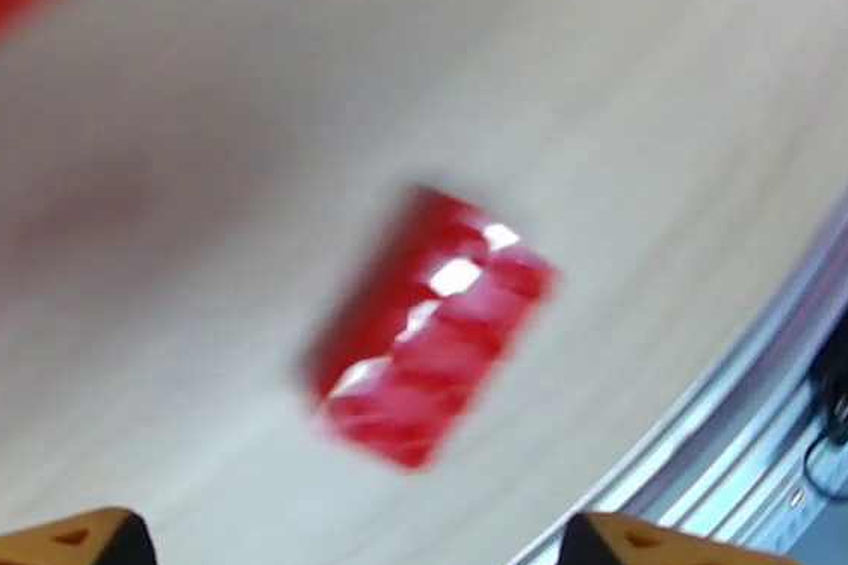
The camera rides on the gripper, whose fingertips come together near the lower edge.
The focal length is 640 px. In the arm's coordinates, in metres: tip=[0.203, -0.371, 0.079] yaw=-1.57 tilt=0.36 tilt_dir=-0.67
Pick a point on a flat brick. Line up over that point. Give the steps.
Flat brick: pixel (428, 330)
Going straight down, the gripper lands at: (292, 371)
Error right in the image ≈ 0.028 m
Error up in the image ≈ 0.016 m
Image right, in the arm's axes = (cos(yaw), sin(yaw)) = (cos(-1.57), sin(-1.57)) = (0.001, -1.000)
Image up, in the arm's axes = (-sin(yaw), cos(yaw)) = (1.000, 0.001)
Move = error right × image right + error up × image up = 0.028 × (0.001, -1.000) + 0.016 × (1.000, 0.001) = (0.016, -0.028) m
Goal = tip + move = (0.203, -0.371) + (0.016, -0.028) = (0.219, -0.399) m
Length of the move = √(0.016² + (-0.028)²) = 0.032 m
Already lined up (within 0.02 m)? 0.032 ≥ 0.02, so no
